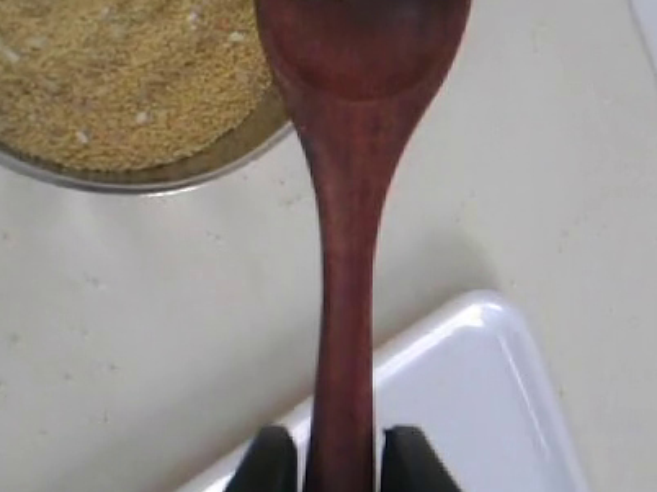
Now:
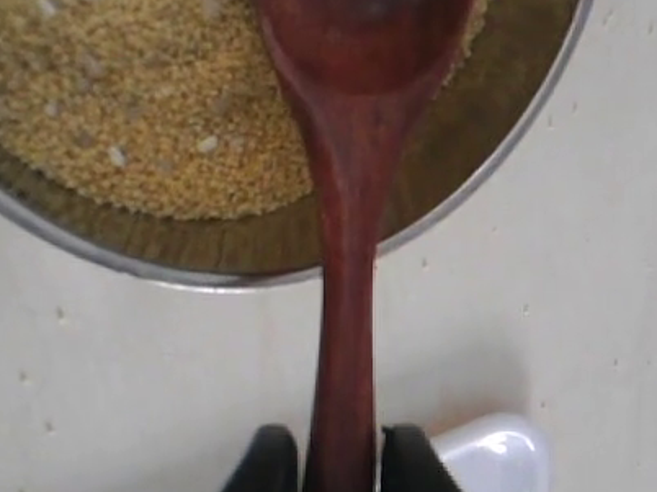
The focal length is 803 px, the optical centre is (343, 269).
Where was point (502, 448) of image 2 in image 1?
[480, 322]
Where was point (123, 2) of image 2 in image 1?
[59, 43]
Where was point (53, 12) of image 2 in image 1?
[17, 58]
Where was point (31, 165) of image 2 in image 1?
[30, 154]
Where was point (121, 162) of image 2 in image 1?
[86, 140]
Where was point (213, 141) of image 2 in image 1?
[143, 114]
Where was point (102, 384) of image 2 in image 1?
[142, 328]
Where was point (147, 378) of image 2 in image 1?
[174, 317]
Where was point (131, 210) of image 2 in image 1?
[103, 170]
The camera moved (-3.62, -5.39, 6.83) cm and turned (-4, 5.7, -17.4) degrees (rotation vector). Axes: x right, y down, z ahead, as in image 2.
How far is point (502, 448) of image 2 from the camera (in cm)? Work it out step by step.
In image 1: (480, 322)
Lens distortion: small
With the camera's turn undone = (480, 322) rotated by (4, -5.7, 17.4) degrees = (386, 292)
Parallax in y = 292 - 448 = -156 px
Pixels from centre = 292 - 269 = 23 px
Depth = (focal length × move down - pixels from centre × move ahead) / parallax = (803 × (-5.39) - 23 × 6.83) / (-156) = (-4328.17 - 157.09) / (-156) = -4485.26 / (-156) = 28.8 cm
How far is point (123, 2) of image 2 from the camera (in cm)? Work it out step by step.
In image 1: (59, 43)
Lens distortion: small
With the camera's turn undone = (59, 43) rotated by (4, -5.7, 17.4) degrees = (54, -121)
Parallax in y = -121 - 2 = -123 px
Pixels from centre = -121 - 269 = -390 px
Depth = (focal length × move down - pixels from centre × move ahead) / parallax = (803 × (-5.39) - (-390) × 6.83) / (-123) = (-4328.17 - (-2663.7)) / (-123) = -1664.47 / (-123) = 13.5 cm
